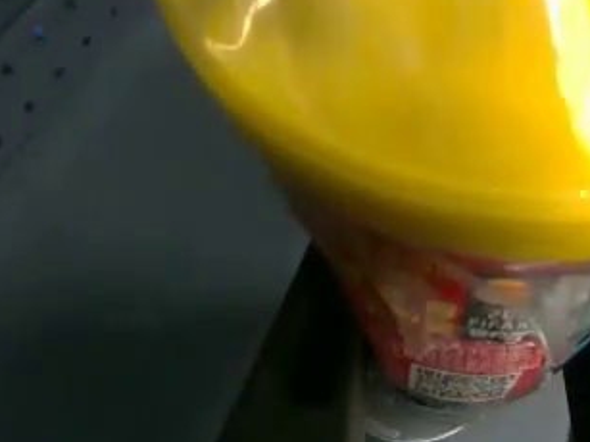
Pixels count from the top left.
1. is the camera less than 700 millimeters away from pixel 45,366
yes
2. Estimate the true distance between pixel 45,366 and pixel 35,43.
approx. 166 millimeters
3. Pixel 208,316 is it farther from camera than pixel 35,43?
no
